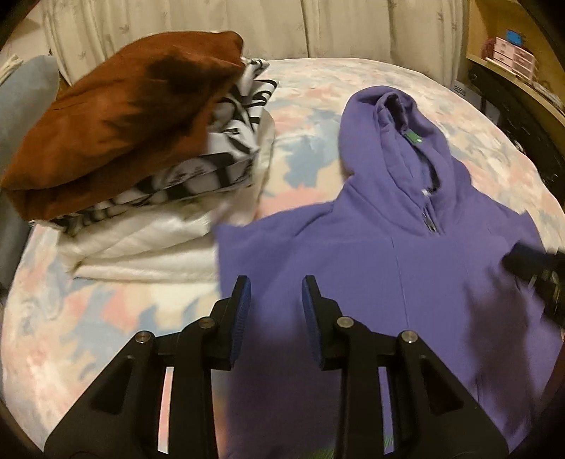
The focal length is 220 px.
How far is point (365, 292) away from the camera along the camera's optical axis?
17.9 centimetres

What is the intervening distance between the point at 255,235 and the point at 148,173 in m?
0.114

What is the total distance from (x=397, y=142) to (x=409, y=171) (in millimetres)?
69

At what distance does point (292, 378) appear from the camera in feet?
0.463

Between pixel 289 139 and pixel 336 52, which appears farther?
pixel 336 52

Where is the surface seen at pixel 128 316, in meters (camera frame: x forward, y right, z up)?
(0.184, -0.169, -0.105)

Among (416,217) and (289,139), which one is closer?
(416,217)

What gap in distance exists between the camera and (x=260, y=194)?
0.285 m

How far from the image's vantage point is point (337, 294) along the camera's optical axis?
18.2 centimetres

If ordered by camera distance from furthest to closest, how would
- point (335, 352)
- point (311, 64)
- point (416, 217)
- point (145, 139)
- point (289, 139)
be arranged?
point (311, 64)
point (289, 139)
point (416, 217)
point (145, 139)
point (335, 352)

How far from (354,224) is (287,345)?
5.63 inches

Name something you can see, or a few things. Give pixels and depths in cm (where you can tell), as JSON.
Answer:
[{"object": "pale curtain", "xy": [317, 28]}, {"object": "zipper", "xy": [428, 220], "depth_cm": 22.9}, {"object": "purple hoodie", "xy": [405, 268], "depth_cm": 18.9}, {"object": "flowered bedspread", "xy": [311, 141], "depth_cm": 35.6}]

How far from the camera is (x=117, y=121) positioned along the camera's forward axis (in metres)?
0.095

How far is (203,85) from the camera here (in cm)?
12.7

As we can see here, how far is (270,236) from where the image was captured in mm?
212

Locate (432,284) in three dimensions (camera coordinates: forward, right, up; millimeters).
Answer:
(174, 155, -62)

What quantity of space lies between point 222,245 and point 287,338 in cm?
10.4

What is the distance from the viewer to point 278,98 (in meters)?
0.477
